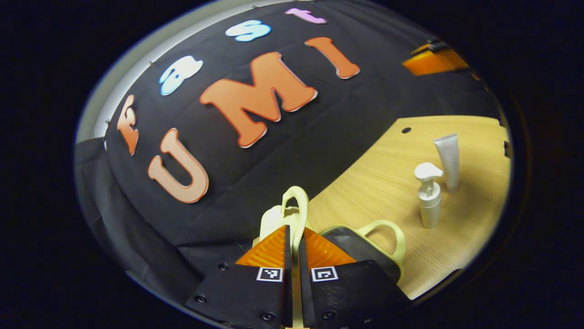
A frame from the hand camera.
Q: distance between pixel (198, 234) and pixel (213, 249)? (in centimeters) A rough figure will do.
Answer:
Around 12 cm.
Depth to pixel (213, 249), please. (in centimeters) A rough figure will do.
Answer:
It's 57 cm away.
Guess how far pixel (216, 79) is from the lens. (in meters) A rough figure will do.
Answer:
About 0.40 m.
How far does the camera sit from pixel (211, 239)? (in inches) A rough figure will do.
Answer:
Roughly 23 in from the viewpoint.
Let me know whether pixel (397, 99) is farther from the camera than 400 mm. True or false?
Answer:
true
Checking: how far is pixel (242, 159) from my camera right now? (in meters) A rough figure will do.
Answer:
Maybe 0.52 m.
